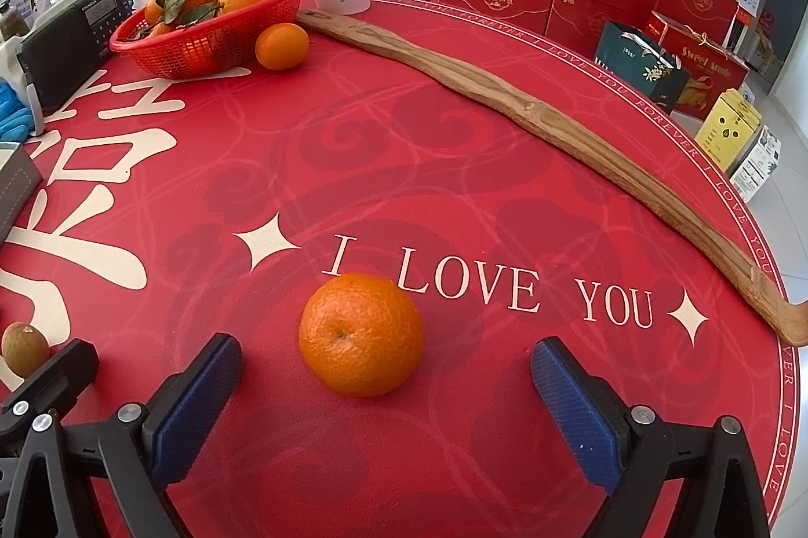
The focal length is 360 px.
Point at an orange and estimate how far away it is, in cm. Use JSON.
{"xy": [360, 335], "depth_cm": 8.5}
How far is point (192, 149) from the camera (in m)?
0.171
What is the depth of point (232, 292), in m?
0.124
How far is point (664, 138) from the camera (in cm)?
18.8
